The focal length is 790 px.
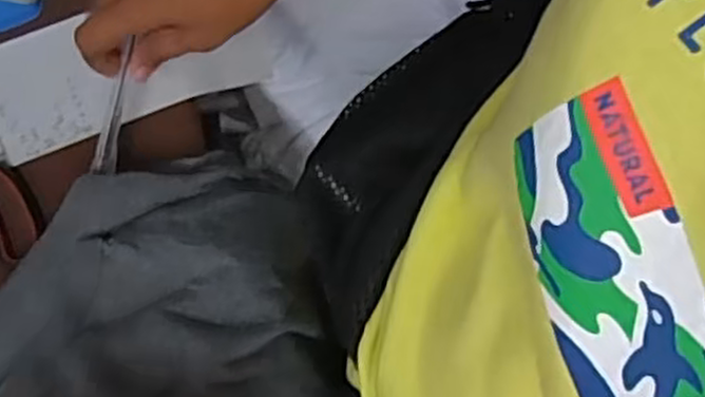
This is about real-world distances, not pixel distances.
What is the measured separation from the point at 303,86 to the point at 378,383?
0.384 meters

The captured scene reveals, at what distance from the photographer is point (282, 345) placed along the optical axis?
1.465 feet

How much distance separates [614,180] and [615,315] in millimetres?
33

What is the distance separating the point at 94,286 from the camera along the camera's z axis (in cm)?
42.3

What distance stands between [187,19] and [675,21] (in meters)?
0.280

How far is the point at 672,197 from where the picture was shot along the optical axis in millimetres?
193

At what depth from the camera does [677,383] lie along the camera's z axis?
0.628ft

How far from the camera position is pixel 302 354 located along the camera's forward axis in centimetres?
45.5

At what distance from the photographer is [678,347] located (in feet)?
0.629

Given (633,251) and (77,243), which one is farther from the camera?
(77,243)

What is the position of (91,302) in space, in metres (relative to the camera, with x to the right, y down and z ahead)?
(-0.144, 0.058, 0.422)

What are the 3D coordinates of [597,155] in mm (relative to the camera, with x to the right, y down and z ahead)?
(59, -10, 200)

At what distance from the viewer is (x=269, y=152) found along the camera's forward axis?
67.2 centimetres

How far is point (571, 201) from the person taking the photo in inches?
8.08

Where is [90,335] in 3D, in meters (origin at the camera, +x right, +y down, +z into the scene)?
(-0.143, 0.075, 0.417)

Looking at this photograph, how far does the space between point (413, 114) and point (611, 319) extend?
0.207 metres

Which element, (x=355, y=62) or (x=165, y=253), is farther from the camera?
(x=355, y=62)

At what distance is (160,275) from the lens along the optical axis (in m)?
0.429

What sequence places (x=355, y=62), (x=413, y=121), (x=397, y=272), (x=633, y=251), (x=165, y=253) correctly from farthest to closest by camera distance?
(x=355, y=62), (x=165, y=253), (x=413, y=121), (x=397, y=272), (x=633, y=251)

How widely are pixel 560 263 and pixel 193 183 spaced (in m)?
0.292

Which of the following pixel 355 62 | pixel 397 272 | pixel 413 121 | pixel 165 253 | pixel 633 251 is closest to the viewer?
pixel 633 251

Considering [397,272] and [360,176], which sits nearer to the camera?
[397,272]

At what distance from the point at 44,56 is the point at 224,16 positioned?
0.148 m
